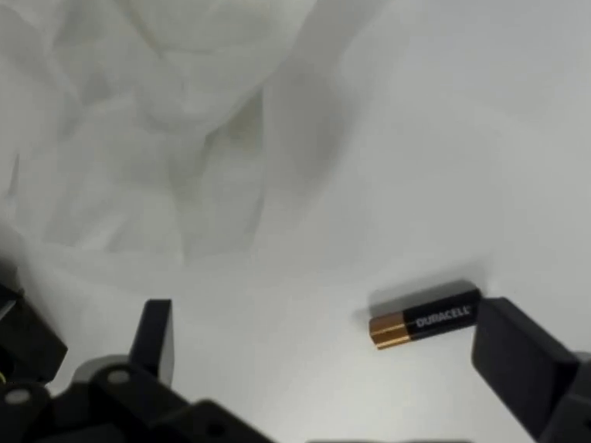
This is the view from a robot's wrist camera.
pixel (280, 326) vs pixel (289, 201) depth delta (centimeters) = 3.8
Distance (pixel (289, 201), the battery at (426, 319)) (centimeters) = 7.9
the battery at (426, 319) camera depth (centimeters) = 25.5
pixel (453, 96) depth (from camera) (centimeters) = 21.3
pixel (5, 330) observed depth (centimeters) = 25.9
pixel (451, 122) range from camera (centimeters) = 21.9
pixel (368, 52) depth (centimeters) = 20.7
